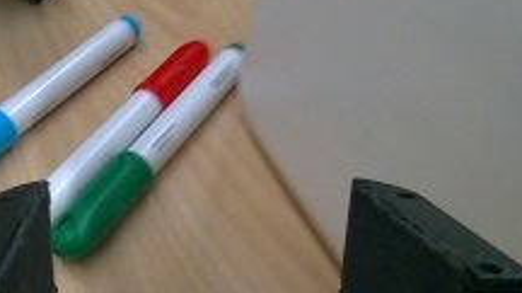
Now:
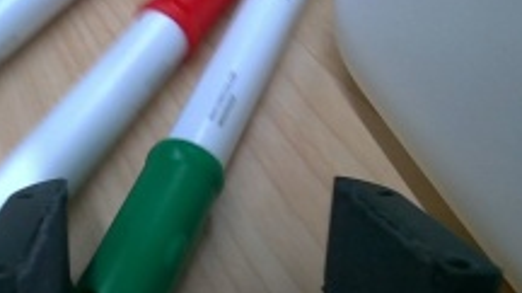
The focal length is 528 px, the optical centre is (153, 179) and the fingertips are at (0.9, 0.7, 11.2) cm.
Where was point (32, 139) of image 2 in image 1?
[67, 160]
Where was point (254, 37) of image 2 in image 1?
[189, 105]
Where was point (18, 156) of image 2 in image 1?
[58, 171]
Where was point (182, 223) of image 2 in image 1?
[123, 195]
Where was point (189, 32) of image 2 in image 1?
[162, 104]
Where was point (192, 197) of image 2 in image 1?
[131, 182]
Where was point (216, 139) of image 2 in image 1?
[153, 156]
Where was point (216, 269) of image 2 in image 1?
[150, 228]
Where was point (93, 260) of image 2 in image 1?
[75, 206]
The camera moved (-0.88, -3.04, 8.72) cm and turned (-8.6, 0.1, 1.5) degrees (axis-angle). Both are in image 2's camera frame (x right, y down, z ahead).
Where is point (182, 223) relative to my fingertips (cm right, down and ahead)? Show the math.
In image 1: (123, 195)
Lens distortion: small
Without the rotation = (123, 195) rotated by (8.6, -0.1, -1.5) degrees = (121, 116)
Disparity in y = 116 − 223 = -107 px
Pixels from centre = 116 − 179 = -63 px
Depth = (focal length × move down − pixels from centre × move ahead) / disparity = (528 × (-3.04) − (-63) × 8.72) / (-107) = (-1605.12 − (-549.36)) / (-107) = -1055.76 / (-107) = 9.9 cm
Right of the camera = (x − centre x) × depth / focal length = (182 − 153) × 9.9 / 528 = 0.5 cm
Down from the camera = (y − centre y) × depth / focal length = (223 − 179) × 9.9 / 528 = 0.8 cm
From the fingertips = (right, down, depth) − fingertips = (0.5, 0.8, 9.9) − (0.9, 0.7, 11.2) = (-0.4, 0.1, -1.3) cm
Between the fingers? yes
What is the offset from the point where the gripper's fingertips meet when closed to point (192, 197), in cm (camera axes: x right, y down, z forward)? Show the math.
In image 1: (131, 182)
Lens distortion: small
Without the rotation = (131, 182) rotated by (8.6, -0.1, -1.5) degrees = (129, 103)
Disparity in y = 103 − 197 = -94 px
Pixels from centre = 103 − 179 = -76 px
Depth = (focal length × move down − pixels from centre × move ahead) / disparity = (528 × (-3.04) − (-76) × 8.72) / (-94) = (-1605.12 − (-662.72)) / (-94) = -942.4 / (-94) = 10.0 cm
Right of the camera = (x − centre x) × depth / focal length = (192 − 153) × 10.0 / 528 = 0.7 cm
Down from the camera = (y − centre y) × depth / focal length = (197 − 179) × 10.0 / 528 = 0.3 cm
From the fingertips = (right, down, depth) − fingertips = (0.7, 0.3, 10.0) − (0.9, 0.7, 11.2) = (-0.2, -0.4, -1.2) cm
Between the fingers? yes
